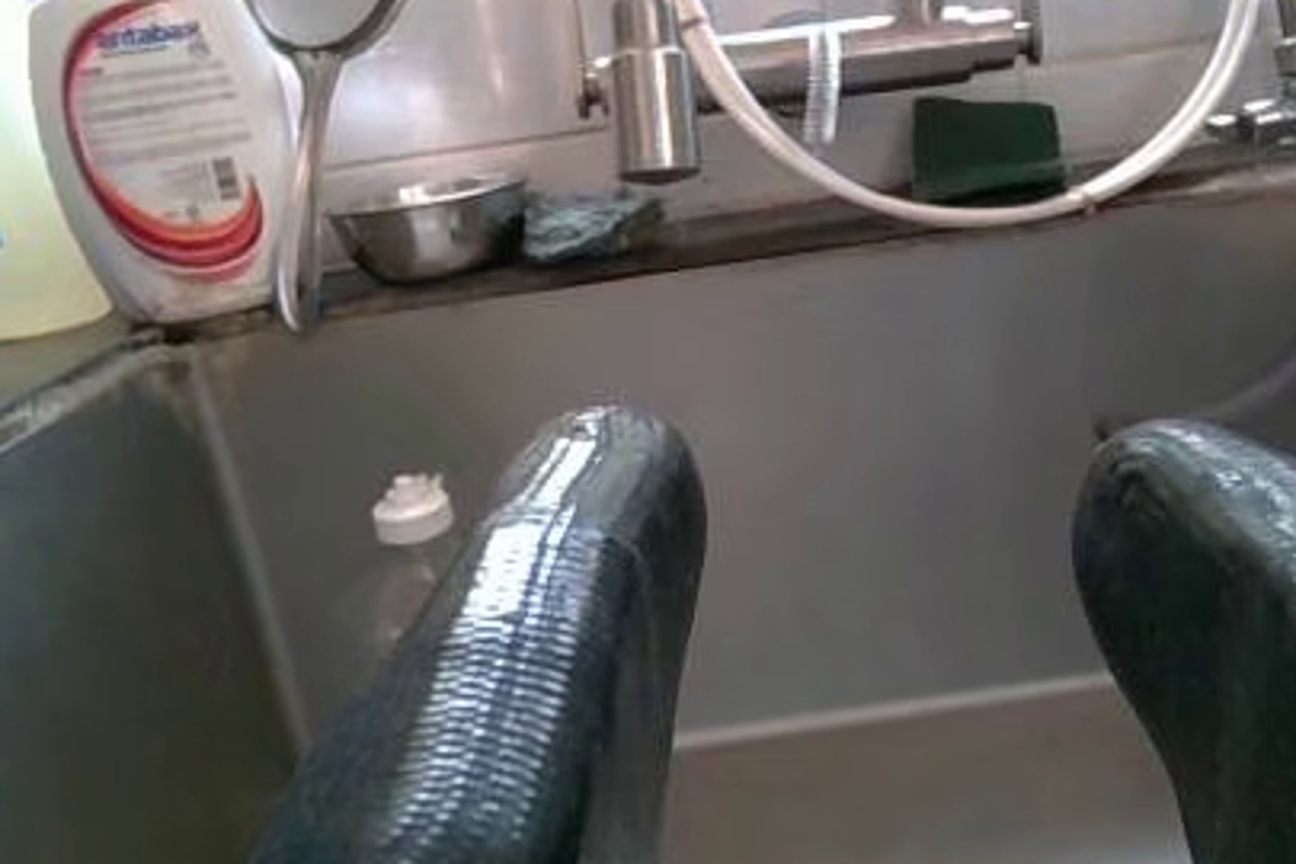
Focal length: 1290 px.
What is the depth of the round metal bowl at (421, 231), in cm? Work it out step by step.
Physical span ≈ 7.1 cm
Opposite edges: (346, 247), (521, 212)
Span in pixels = √((521 − 346)² + (247 − 212)²) = 178 px
Distance = focal length × physical span / span in pixels = 1290 × 7.1 / 178 = 51.5 cm
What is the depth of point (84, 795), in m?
0.407
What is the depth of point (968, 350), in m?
0.530
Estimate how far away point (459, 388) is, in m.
0.525
